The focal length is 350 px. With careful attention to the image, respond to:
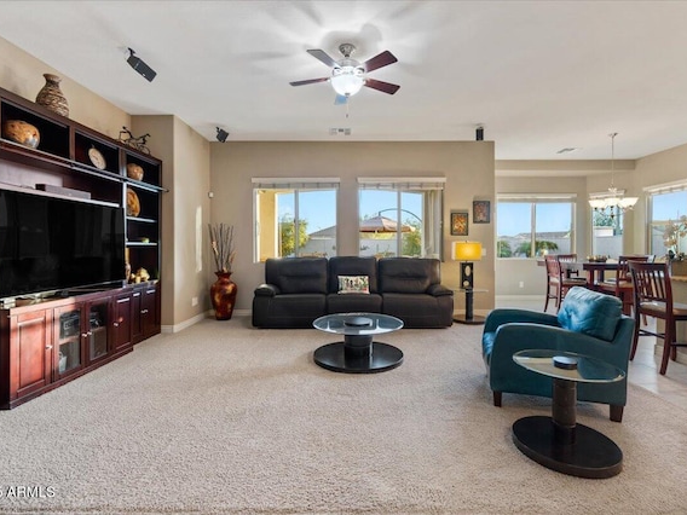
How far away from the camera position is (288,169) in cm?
609

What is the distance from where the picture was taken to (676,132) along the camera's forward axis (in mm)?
5236

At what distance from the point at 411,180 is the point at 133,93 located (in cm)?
405

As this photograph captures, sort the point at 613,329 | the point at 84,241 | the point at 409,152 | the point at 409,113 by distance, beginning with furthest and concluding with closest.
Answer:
the point at 409,152 → the point at 409,113 → the point at 84,241 → the point at 613,329

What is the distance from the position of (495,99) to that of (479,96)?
0.81 ft

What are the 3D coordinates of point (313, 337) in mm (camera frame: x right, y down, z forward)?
(-376, 1044, 4580)

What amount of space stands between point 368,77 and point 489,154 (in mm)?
3436

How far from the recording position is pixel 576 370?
78.3 inches

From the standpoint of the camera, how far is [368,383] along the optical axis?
3066 mm

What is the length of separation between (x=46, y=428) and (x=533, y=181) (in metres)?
8.60

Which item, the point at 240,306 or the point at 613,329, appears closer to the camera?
the point at 613,329

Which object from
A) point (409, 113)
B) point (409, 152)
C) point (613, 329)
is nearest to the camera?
point (613, 329)

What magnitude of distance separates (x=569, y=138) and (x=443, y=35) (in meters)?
3.94

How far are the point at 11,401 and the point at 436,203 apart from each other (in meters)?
5.63

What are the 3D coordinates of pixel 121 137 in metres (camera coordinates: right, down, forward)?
(-2.85, -1.55, 4.64)

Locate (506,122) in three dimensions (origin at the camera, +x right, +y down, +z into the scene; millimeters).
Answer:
(2337, -1928, 4979)

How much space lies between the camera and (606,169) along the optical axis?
693 cm

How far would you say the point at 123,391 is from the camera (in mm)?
2990

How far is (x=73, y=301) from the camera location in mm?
3240

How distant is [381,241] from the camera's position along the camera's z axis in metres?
6.18

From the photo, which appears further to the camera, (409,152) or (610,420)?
(409,152)

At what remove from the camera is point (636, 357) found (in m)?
3.79
